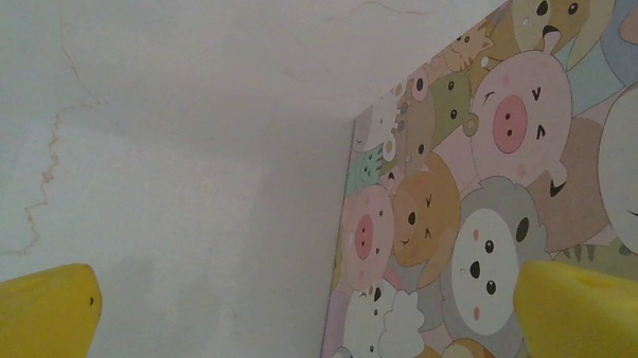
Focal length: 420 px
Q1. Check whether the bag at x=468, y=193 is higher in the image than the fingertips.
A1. Yes

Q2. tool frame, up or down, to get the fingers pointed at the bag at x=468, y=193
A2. Down

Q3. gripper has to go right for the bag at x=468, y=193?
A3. Yes

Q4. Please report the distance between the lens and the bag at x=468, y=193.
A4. 0.176 metres

